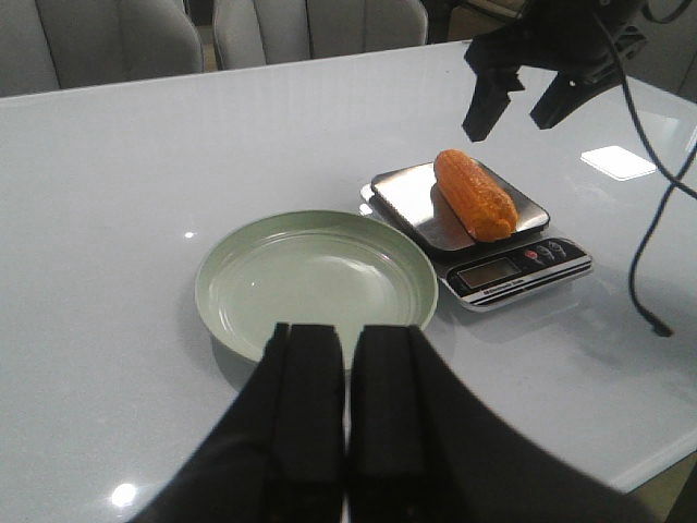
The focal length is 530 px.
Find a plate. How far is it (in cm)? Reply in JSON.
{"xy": [344, 271], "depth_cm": 47.8}
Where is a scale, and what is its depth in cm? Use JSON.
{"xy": [487, 275], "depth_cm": 46.1}
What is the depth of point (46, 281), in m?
0.465
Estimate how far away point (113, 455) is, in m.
0.340
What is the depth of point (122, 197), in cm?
57.5
